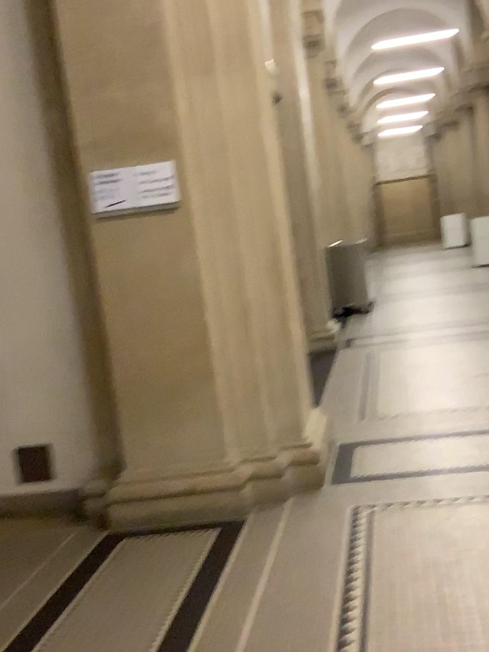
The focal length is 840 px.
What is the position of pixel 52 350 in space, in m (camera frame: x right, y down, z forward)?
(-1.05, 0.13, 4.72)

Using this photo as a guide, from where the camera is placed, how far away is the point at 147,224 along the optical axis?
423cm

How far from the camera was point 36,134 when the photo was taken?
15.0 feet

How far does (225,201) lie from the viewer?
4399mm

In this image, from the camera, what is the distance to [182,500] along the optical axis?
4.34 meters

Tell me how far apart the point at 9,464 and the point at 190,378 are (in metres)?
1.27

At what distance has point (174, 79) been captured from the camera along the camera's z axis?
4200 mm

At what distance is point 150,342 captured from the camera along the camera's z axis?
430cm

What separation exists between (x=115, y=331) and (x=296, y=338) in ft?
3.49

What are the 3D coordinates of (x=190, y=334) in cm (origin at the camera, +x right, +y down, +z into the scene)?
(-27, 4, 429)

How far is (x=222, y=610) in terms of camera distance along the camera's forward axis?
326 cm

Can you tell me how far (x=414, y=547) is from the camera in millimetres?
3575

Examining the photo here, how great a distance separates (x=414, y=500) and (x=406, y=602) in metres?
1.11

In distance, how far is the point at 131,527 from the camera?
14.2ft

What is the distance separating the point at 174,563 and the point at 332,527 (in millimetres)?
739

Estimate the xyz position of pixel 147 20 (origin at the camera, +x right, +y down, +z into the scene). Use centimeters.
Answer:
(-48, -152, 415)
